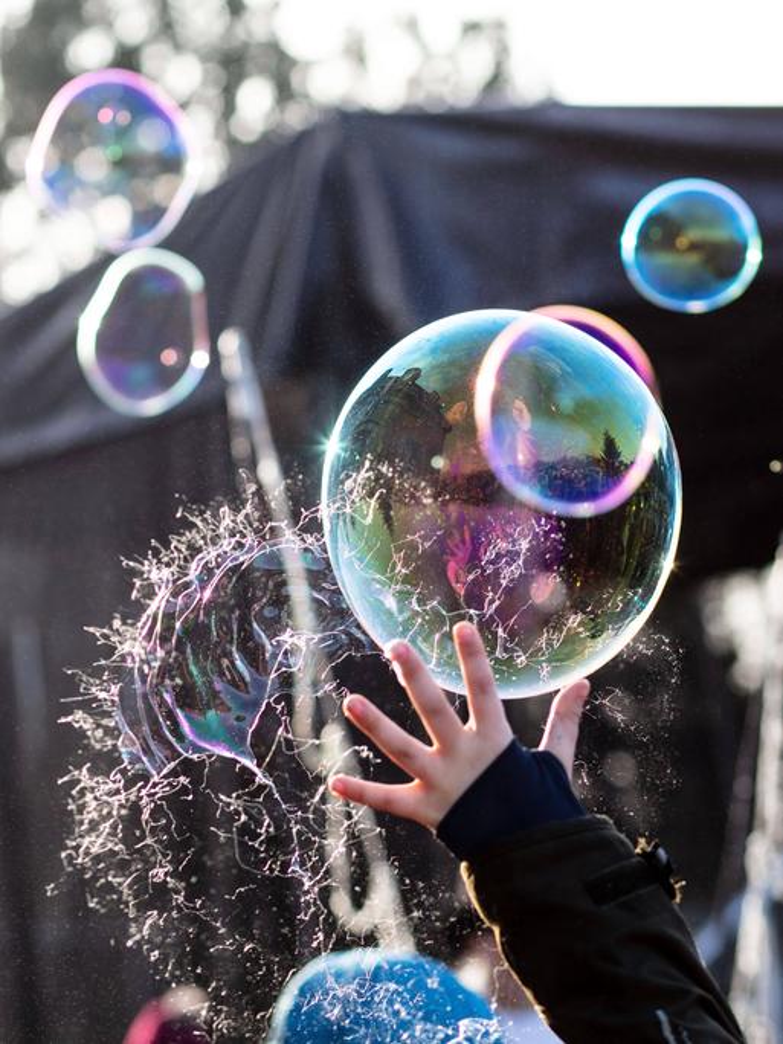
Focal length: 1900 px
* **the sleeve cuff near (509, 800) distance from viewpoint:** 1.003 m
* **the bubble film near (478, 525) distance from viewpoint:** 1.255 m
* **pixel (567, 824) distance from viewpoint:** 1.009 m
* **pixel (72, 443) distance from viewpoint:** 1.707 m
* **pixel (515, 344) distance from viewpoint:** 1.298 m
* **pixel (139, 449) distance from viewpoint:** 1.687 m
